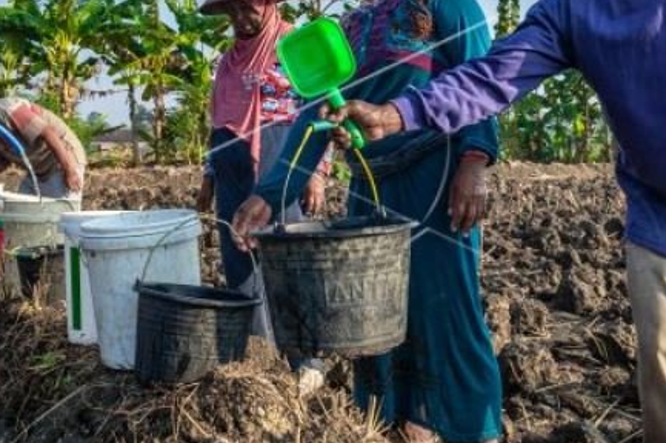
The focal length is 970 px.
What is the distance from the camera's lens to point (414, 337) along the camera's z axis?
2825 millimetres

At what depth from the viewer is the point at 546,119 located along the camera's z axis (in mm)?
21318

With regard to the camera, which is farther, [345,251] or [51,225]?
[51,225]

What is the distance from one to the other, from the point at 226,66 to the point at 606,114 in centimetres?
209

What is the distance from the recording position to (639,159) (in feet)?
8.06

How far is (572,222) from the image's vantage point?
7.32 metres

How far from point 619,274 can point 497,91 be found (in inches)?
125

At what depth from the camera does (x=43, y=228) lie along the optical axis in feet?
14.3

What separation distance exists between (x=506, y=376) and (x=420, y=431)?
89 cm

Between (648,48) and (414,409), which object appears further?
(414,409)

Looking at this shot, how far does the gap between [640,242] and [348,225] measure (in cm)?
75

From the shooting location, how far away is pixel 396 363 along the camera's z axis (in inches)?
114

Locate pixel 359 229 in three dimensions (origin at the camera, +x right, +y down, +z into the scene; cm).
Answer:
(6, 2, 227)

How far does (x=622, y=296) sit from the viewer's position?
5034 mm

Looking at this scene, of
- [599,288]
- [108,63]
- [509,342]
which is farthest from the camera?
[108,63]

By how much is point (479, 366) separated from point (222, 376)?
73 centimetres

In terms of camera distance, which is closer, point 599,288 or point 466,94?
point 466,94

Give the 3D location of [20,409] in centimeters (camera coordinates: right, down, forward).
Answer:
(-105, 63, 333)

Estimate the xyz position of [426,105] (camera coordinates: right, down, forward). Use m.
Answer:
(0.23, -0.28, 2.35)

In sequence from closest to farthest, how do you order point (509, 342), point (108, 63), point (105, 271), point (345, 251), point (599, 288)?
point (345, 251)
point (105, 271)
point (509, 342)
point (599, 288)
point (108, 63)

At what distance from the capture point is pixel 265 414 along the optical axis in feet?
8.96

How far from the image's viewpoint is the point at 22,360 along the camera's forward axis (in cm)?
358

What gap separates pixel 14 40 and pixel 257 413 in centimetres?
1164
